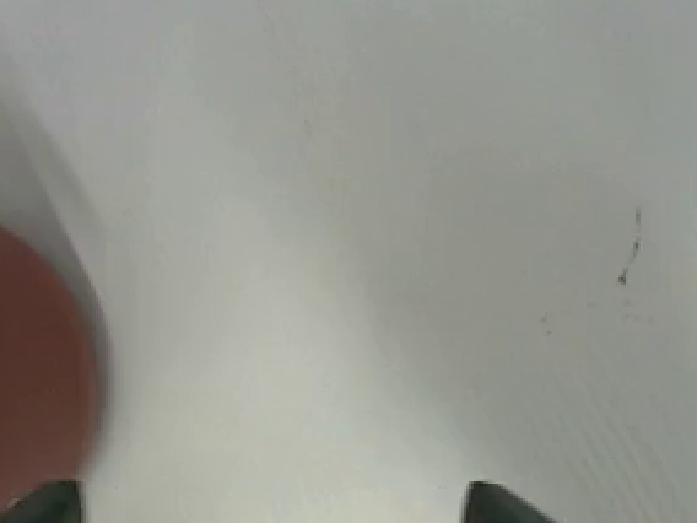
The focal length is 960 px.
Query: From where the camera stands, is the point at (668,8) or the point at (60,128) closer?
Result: point at (668,8)
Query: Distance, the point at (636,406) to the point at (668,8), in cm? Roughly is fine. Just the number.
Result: 12
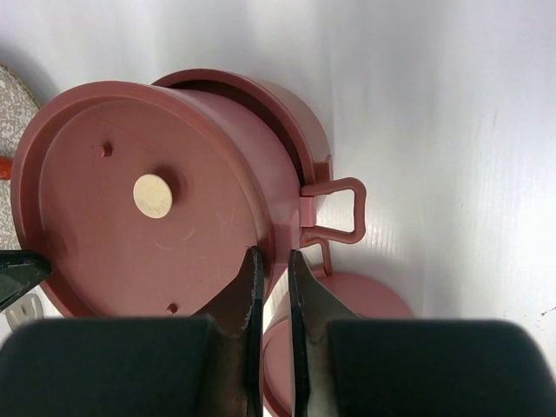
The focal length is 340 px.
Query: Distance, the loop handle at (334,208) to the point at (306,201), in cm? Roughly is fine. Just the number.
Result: 13
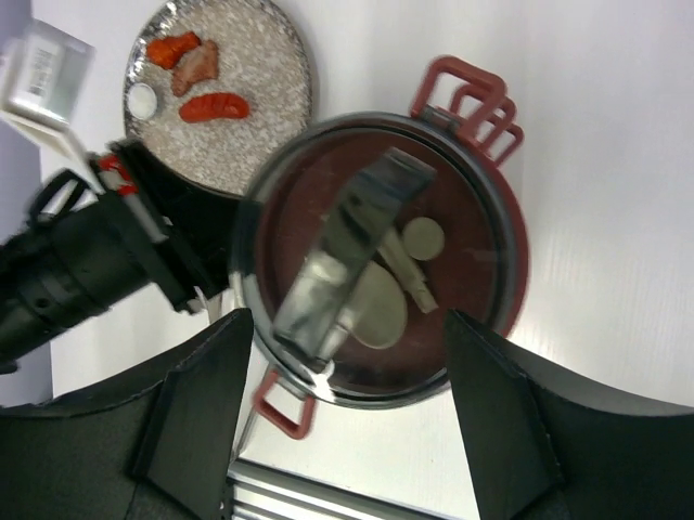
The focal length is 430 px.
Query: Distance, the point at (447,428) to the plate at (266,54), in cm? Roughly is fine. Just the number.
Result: 46
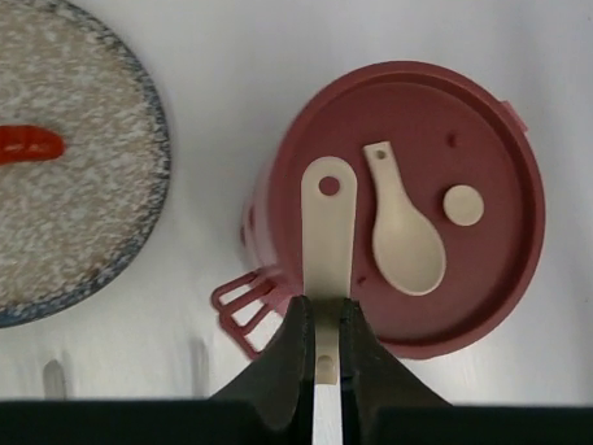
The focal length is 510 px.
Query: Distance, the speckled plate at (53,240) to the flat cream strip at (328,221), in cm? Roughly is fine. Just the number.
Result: 35
